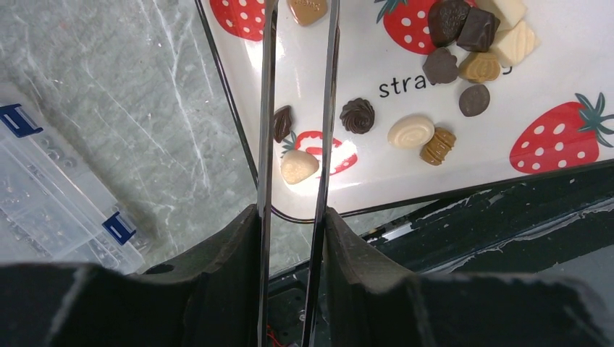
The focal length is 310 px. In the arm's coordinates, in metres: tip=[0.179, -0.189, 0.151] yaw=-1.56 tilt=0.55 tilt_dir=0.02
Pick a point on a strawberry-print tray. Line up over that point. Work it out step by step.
Strawberry-print tray: pixel (542, 131)
Where the gripper would land: (301, 142)
Gap right in the picture ≈ 0.210 m
Gap up in the picture ≈ 0.014 m
Picture right, in the arm's axes = (cos(yaw), sin(yaw)) = (cos(-1.56), sin(-1.56)) = (0.011, -1.000)
Picture up, in the arm's axes = (-sin(yaw), cos(yaw)) = (1.000, 0.011)
Move = gap right * picture right + gap up * picture up = 0.210 * (0.011, -1.000) + 0.014 * (1.000, 0.011) = (0.016, -0.210) m
Target = tip + move = (0.179, -0.189) + (0.016, -0.210) = (0.195, -0.399) m
Distance to move = sqrt(0.016^2 + (-0.210)^2) = 0.211 m
Lined up to begin with (within 0.02 m)? 0.211 >= 0.02, so no
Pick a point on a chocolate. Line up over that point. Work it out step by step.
Chocolate: pixel (357, 112)
Where the gripper would land: (301, 142)
Gap right in the picture ≈ 0.045 m
Gap up in the picture ≈ 0.031 m
Picture right, in the arm's axes = (cos(yaw), sin(yaw)) = (cos(-1.56), sin(-1.56)) = (0.011, -1.000)
Picture up, in the arm's axes = (-sin(yaw), cos(yaw)) = (1.000, 0.011)
Move = gap right * picture right + gap up * picture up = 0.045 * (0.011, -1.000) + 0.031 * (1.000, 0.011) = (0.031, -0.045) m
Target = tip + move = (0.179, -0.189) + (0.031, -0.045) = (0.210, -0.234) m
Distance to move = sqrt(0.031^2 + (-0.045)^2) = 0.055 m
Lined up to begin with (within 0.02 m)? 0.055 >= 0.02, so no
